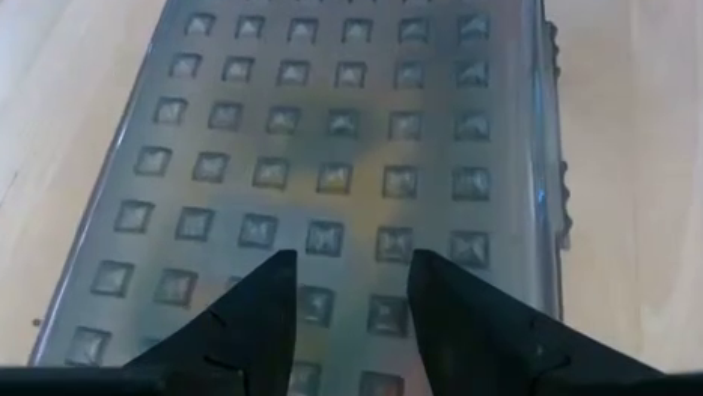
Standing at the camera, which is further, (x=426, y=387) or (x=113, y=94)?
(x=113, y=94)

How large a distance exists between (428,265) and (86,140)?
0.564ft

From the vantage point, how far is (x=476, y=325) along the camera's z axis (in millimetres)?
75

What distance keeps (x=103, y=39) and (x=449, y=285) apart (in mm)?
217

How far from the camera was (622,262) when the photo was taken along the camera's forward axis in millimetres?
163

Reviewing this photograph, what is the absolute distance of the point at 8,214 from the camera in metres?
0.192

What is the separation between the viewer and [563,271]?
0.164 metres

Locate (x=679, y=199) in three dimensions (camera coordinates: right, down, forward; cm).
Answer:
(10.8, 0.0, 17.1)

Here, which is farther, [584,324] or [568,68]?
[568,68]

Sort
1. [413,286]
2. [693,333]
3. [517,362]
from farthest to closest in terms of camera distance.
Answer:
[693,333] → [413,286] → [517,362]

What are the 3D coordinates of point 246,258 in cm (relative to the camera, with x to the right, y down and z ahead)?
(-2.9, 1.6, 13.1)

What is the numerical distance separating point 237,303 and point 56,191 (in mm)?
159

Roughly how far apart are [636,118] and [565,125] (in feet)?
0.080

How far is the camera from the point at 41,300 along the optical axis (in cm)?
17.5

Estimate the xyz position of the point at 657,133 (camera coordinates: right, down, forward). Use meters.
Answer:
(0.107, -0.023, 0.181)

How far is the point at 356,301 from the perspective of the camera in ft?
0.407

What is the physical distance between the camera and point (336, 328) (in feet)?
0.398

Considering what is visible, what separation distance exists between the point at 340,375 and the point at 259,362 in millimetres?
52

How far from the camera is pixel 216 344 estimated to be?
0.064m

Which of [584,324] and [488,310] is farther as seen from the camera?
[584,324]

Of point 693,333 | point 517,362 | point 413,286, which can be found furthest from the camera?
point 693,333

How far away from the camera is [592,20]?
204 millimetres

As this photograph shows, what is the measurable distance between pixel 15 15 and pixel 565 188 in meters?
0.274
